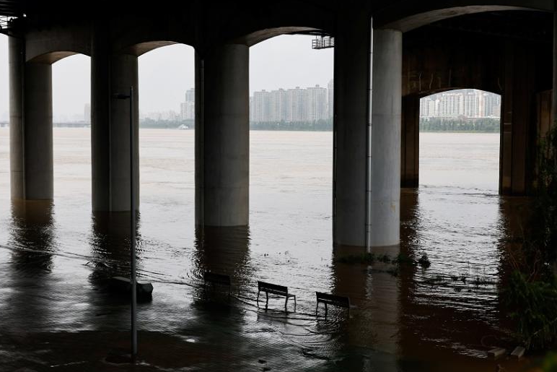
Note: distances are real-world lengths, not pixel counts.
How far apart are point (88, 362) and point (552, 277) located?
8.26 meters

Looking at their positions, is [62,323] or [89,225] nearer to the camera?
[62,323]

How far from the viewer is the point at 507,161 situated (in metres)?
43.8

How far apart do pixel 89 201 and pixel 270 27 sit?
61.1 feet

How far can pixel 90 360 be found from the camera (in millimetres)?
14091

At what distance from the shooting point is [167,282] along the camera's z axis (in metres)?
21.0

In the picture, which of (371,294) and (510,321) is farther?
(371,294)

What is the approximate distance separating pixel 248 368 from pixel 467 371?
3.66 m

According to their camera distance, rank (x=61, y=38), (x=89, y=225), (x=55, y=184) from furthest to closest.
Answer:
1. (x=55, y=184)
2. (x=61, y=38)
3. (x=89, y=225)

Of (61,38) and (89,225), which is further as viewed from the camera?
(61,38)

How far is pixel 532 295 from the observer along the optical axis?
13.6 metres

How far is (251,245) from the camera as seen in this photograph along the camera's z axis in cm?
2702

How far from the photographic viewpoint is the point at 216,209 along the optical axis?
103 feet

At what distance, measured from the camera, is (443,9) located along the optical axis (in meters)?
22.8

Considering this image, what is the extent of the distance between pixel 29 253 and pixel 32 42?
60.7 feet

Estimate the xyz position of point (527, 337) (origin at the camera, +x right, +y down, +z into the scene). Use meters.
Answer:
(4.32, 2.64, 13.82)

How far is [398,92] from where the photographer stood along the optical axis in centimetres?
2613

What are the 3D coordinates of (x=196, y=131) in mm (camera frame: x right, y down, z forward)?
(-3243, -2146, 31839)

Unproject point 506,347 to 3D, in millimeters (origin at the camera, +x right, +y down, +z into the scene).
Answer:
(4200, 2960, 14619)

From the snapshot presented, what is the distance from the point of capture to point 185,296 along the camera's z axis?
19.5 m

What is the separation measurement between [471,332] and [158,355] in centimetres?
613

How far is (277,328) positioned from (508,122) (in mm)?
30590

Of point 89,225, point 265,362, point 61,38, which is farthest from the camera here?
point 61,38
